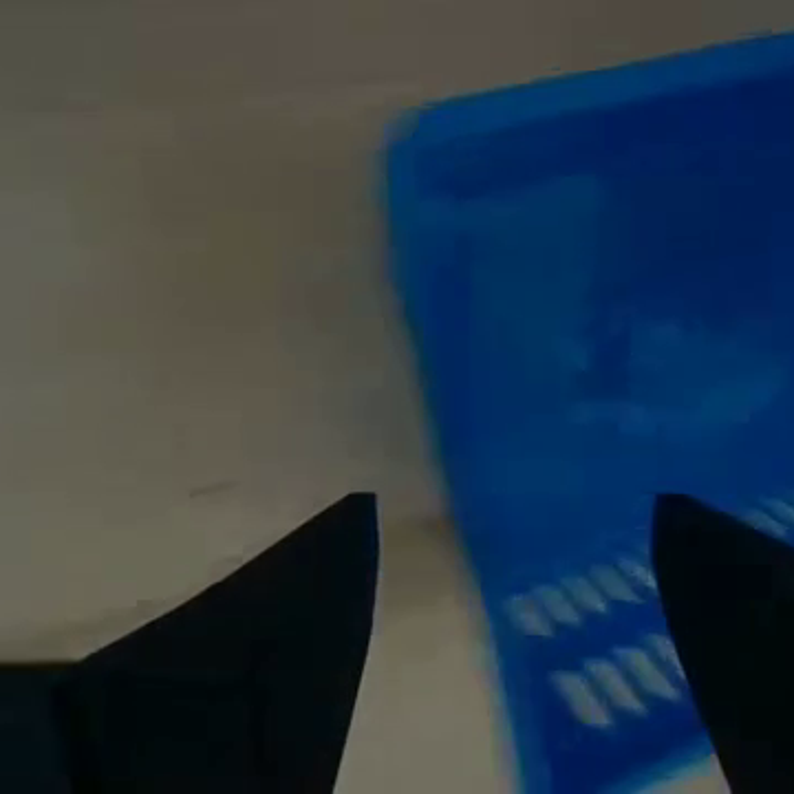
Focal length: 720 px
required lateral move for the blue basket at column 775, row 252 = right
fingers to the blue basket at column 775, row 252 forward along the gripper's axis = 7.2 cm
the blue basket at column 775, row 252 up/down from approach axis (gripper frame) = 3.2 cm up
